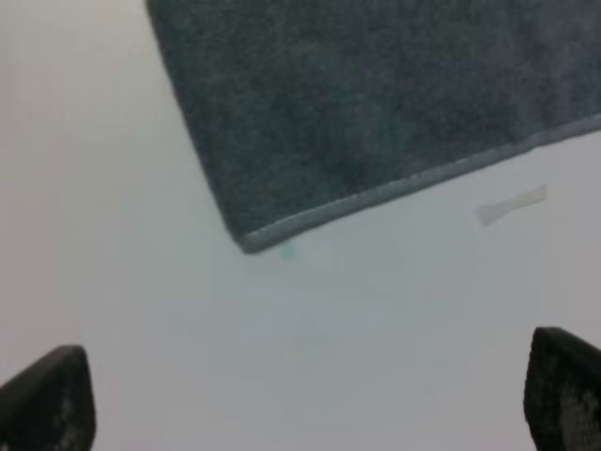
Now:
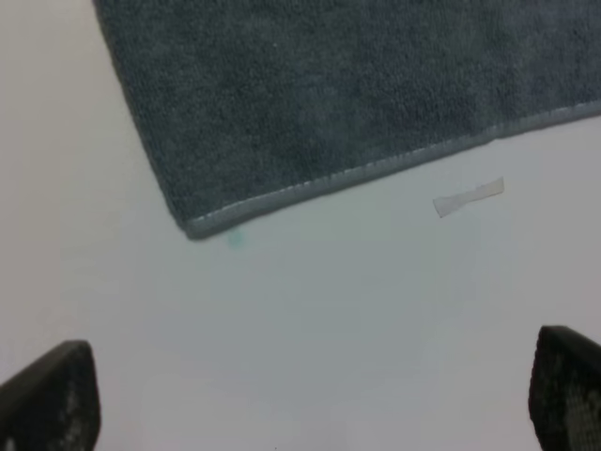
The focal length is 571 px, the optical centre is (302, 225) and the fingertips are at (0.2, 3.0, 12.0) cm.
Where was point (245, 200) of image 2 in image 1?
[296, 214]
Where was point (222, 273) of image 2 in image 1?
[275, 285]
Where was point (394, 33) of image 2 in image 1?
[435, 49]
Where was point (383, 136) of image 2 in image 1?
[426, 149]
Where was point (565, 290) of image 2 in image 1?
out of view
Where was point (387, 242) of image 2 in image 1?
[432, 251]
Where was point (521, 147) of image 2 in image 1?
[562, 154]
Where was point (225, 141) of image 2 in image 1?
[277, 159]
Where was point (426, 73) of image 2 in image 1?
[467, 86]
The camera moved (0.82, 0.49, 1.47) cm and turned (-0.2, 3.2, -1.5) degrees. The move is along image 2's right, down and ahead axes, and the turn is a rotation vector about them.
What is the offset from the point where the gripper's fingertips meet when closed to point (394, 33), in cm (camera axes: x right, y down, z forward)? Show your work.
Match in image 1: (435, 49)
Lens distortion: small
Without the rotation = (435, 49) rotated by (0.2, -3.2, 1.5) degrees = (406, 52)
Disparity in y = 52 − 33 = 19 px
Pixels from centre = 52 − 225 = -173 px
Depth = (focal length × move down − pixels from centre × move ahead) ÷ disparity = (571 × 0.49 − (-173) × 1.47) ÷ 19 = (279.79 − (-254.31)) ÷ 19 = 534.1 ÷ 19 = 28.1 cm
Right of the camera = (x − centre x) × depth ÷ focal length = (394 − 302) × 28.1 ÷ 571 = 4.5 cm
Down from the camera = (y − centre y) × depth ÷ focal length = (33 − 225) × 28.1 ÷ 571 = -9.4 cm
From the fingertips = (right, down, depth) − fingertips = (4.5, -9.4, 28.1) − (0.2, 3.0, 12.0) = (4.3, -12.4, 16.1) cm
If I closed now, would that point be between the fingertips? no
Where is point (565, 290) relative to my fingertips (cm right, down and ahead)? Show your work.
Match in image 1: out of view, so can't triangulate
Depth by eye ≈ 32.3 cm
Right of the camera ≈ 14.7 cm
Down from the camera ≈ 3.6 cm
From the fingertips = (right, down, depth) − fingertips = (14.7, 3.6, 32.3) − (0.2, 3.0, 12.0) = (14.5, 0.6, 20.3) cm
If I closed now, would that point be between the fingertips? no
